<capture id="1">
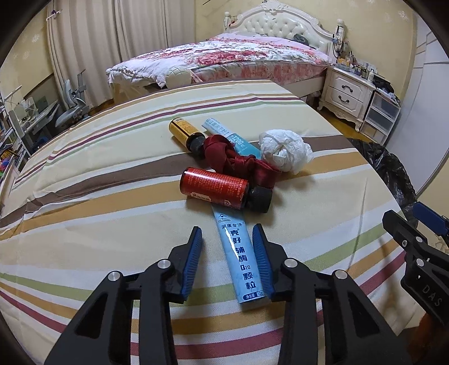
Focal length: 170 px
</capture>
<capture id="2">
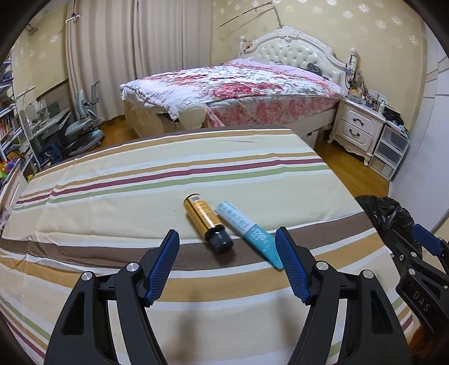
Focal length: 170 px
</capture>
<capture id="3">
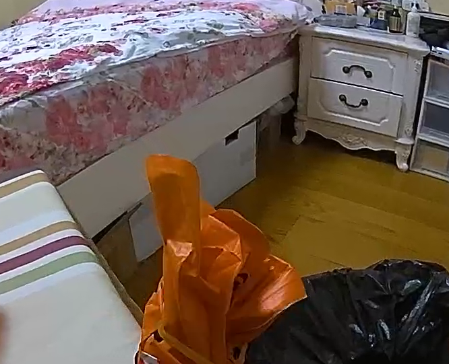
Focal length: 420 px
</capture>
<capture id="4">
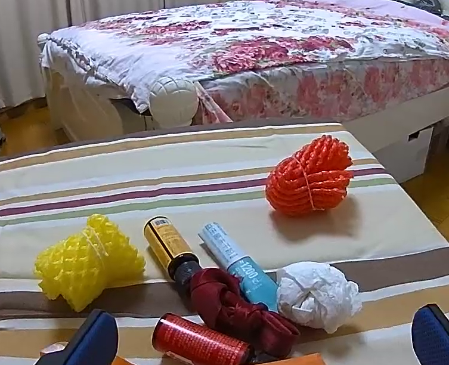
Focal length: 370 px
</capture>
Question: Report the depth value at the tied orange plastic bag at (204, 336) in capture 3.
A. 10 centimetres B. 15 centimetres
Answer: A

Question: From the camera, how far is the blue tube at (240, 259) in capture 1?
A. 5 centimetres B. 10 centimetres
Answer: B

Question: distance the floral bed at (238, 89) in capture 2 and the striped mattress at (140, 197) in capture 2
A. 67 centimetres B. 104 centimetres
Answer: A

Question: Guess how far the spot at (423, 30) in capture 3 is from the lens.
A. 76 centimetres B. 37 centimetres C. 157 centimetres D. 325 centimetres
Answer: C

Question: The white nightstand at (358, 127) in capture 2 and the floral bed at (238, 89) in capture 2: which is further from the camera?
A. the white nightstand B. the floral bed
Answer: A

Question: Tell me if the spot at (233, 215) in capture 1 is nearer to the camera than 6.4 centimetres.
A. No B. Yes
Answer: A

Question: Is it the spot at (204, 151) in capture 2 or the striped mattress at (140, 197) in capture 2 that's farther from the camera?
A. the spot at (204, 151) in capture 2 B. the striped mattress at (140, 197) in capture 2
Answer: A

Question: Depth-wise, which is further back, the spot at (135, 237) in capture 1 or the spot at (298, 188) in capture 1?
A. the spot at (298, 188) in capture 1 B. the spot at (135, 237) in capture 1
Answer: A

